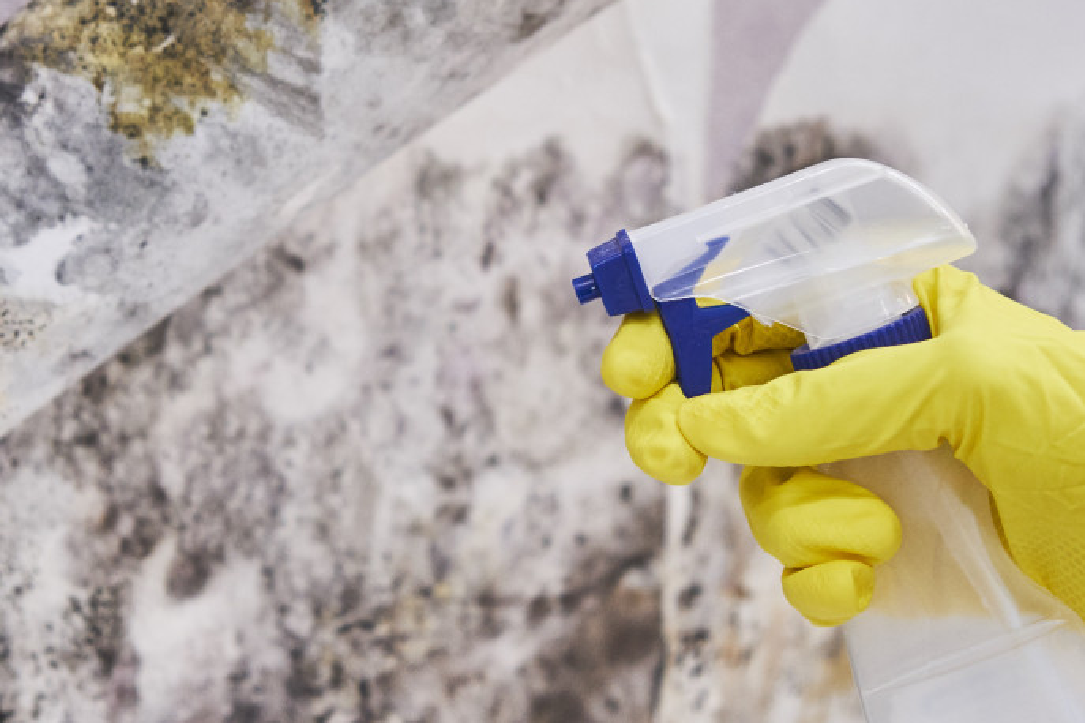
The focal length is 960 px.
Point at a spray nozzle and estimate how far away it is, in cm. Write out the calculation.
Location: (785, 262)
Edges: (577, 295), (968, 236)
Size in the image = √((968 − 577)² + (295 − 236)²) = 395 px
Real size ≈ 9.9 cm
Depth = focal length × real size / size in the image = 960 × 9.9 / 395 = 24.1 cm
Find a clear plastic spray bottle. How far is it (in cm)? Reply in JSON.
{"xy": [951, 591], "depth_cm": 25.2}
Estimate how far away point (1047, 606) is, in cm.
24.9
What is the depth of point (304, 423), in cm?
36.3
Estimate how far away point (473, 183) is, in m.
0.37
